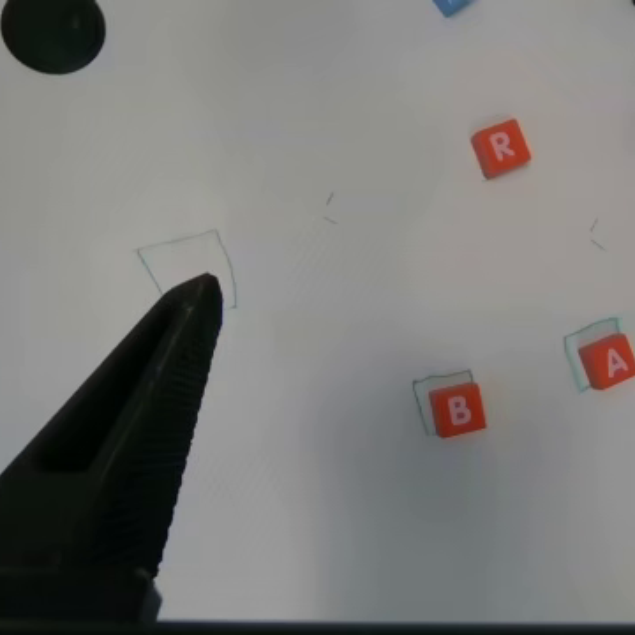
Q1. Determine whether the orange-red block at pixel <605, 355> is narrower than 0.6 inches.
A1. no

